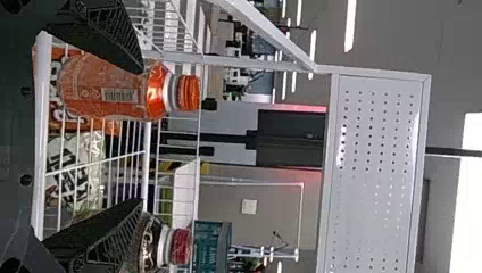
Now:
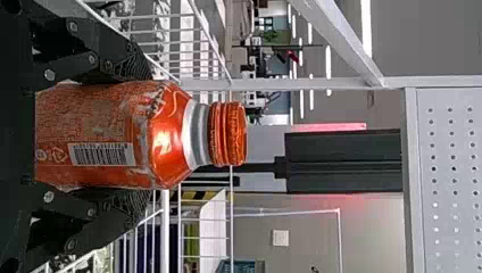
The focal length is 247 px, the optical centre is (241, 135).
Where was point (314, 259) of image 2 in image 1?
[276, 226]
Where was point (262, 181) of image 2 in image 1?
[234, 151]
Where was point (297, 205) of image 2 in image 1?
[266, 177]
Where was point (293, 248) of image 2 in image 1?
[260, 216]
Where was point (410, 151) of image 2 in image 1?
[329, 121]
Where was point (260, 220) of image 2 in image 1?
[232, 189]
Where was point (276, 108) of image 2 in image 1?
[260, 87]
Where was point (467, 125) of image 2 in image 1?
[370, 105]
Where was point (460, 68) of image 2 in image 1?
[424, 65]
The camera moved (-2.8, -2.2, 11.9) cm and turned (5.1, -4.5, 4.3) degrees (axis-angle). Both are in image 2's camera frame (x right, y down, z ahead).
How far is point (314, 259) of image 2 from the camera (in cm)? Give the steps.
Match in image 1: (276, 226)
Lens distortion: small
Without the rotation = (276, 226) rotated by (-5.1, 4.5, -4.3) degrees = (306, 250)
Disparity in y = 250 - 259 = -9 px, too small to triangulate
Estimated depth ≈ 189.3 cm
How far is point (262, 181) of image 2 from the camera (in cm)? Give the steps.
Match in image 1: (234, 151)
Lens distortion: small
Without the rotation = (234, 151) rotated by (-5.1, 4.5, -4.3) degrees = (255, 173)
Disparity in y = 173 - 181 = -8 px, too small to triangulate
Estimated depth ≈ 199.5 cm
